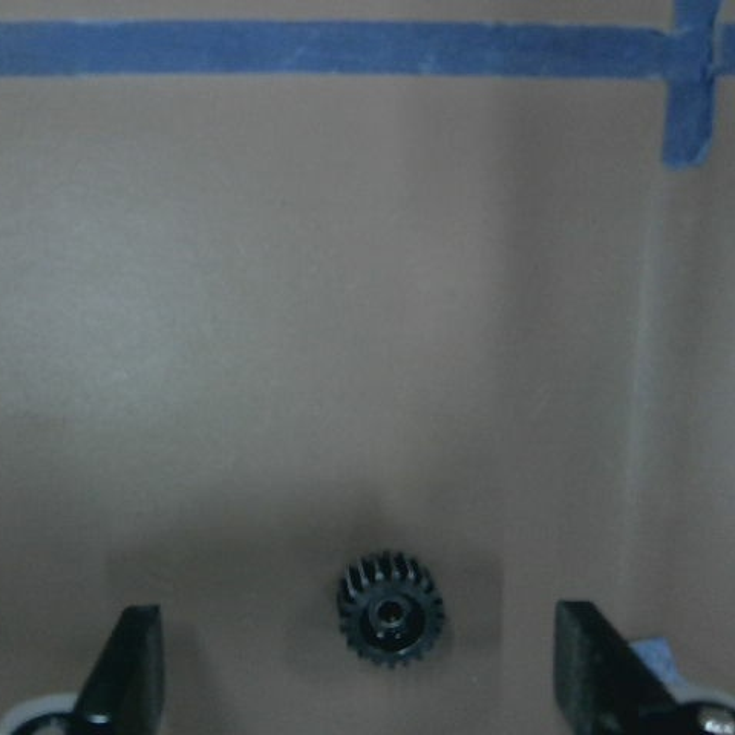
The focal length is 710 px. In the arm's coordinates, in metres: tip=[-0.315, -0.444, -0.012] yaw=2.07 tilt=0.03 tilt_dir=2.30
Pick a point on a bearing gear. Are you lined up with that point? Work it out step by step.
Bearing gear: at (389, 601)
Spot straight below the gripper: (354, 624)
Gap right in the picture ~ 0.007 m
Gap up in the picture ~ 0.009 m
Picture right, in the arm's axes = (cos(yaw), sin(yaw)) = (cos(2.07), sin(2.07)) = (-0.479, 0.878)
Picture up, in the arm's axes = (-sin(yaw), cos(yaw)) = (-0.878, -0.479)
Move = gap right * picture right + gap up * picture up = 0.007 * (-0.479, 0.878) + 0.009 * (-0.878, -0.479) = (-0.011, 0.002) m
New position = tip + move = (-0.315, -0.444) + (-0.011, 0.002) = (-0.326, -0.442) m
Distance to move = sqrt((-0.011)**2 + 0.002**2) = 0.011 m
Lined up (within 0.02 m)? 0.011 < 0.02, so yes
